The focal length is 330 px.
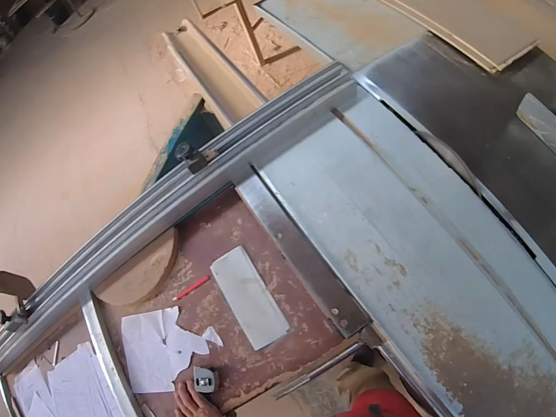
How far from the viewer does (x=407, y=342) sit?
0.59 metres

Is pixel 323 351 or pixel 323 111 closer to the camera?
pixel 323 351

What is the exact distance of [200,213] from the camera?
86.0 cm

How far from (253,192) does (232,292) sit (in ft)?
0.79

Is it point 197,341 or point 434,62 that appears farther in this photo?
point 434,62

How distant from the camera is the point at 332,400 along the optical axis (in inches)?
51.30

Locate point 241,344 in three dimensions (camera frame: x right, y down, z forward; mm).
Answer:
(-86, 305, 697)

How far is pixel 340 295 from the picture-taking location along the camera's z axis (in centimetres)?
66.7

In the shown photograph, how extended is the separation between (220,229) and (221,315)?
0.21 meters

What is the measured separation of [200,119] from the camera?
1.42m

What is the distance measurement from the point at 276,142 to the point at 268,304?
388 mm

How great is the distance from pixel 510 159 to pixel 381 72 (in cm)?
44.1

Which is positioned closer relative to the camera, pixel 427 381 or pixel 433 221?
pixel 427 381

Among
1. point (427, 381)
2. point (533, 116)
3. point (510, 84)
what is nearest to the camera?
point (427, 381)

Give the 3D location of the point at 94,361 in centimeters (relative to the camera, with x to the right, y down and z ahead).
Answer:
(-52.6, 42.9, 75.7)

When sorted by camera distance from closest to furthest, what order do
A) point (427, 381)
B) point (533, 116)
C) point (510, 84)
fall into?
1. point (427, 381)
2. point (533, 116)
3. point (510, 84)

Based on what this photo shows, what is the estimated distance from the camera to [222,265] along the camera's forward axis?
2.561 feet

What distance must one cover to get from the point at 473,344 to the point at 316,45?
978 millimetres

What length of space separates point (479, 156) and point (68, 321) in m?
1.24

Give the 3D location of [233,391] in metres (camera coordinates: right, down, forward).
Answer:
(-0.109, 0.411, 0.656)

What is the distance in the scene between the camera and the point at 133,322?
0.78 metres

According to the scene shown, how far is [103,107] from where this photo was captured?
240.7 centimetres

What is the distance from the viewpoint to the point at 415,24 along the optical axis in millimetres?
904
